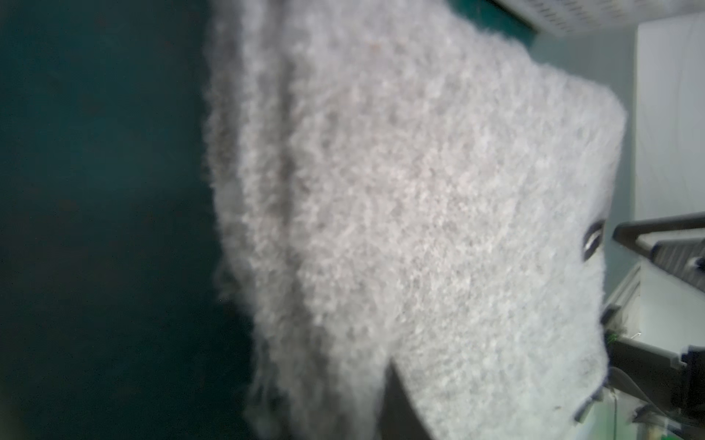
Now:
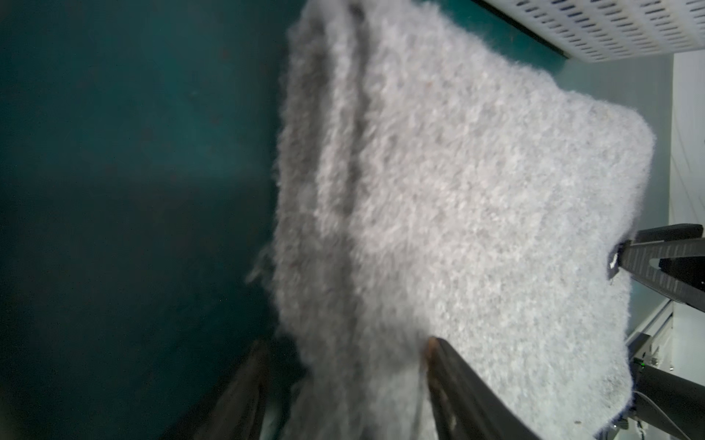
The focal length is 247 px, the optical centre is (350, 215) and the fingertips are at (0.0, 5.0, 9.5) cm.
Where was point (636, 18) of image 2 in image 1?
out of view
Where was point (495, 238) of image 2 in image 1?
[463, 230]
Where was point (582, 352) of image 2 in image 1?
[560, 338]
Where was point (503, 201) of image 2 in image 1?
[473, 189]
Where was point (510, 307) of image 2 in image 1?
[481, 302]
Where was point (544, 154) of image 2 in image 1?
[517, 133]
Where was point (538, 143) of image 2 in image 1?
[511, 122]
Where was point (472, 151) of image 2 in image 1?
[433, 132]
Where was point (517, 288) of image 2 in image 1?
[489, 281]
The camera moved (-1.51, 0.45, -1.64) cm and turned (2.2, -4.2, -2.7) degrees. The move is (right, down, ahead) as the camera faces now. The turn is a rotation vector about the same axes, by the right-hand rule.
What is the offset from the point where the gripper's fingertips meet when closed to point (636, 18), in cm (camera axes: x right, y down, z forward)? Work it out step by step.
Same point in image 1: out of view, so can't triangulate
Depth ≈ 12.1 cm
Right of the camera ≈ 14.1 cm
Down from the camera ≈ -9.1 cm
From the fingertips = (right, down, depth) - fingertips = (14.1, -9.1, 12.1) - (0.0, 5.0, 9.5) = (14.1, -14.1, 2.6) cm
Would closing now pinch that exact spot? no
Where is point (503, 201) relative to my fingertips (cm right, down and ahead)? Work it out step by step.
Same point in image 1: (473, 189)
Lens distortion: small
Corrected for the turn = (473, 189) rotated by (-2.2, 4.2, 2.7) degrees = (497, 204)
Disparity in x = 497 - 503 = -6 px, too small to triangulate
Depth ≈ 10.9 cm
Right of the camera = (x - centre x) * depth / focal length = (503 - 350) * 10.9 / 247 = 6.8 cm
Down from the camera = (y - centre y) * depth / focal length = (201 - 215) * 10.9 / 247 = -0.6 cm
From the fingertips = (right, down, depth) - fingertips = (6.8, -0.6, 10.9) - (0.0, 5.0, 9.5) = (6.8, -5.6, 1.4) cm
Would closing now pinch that exact spot? no
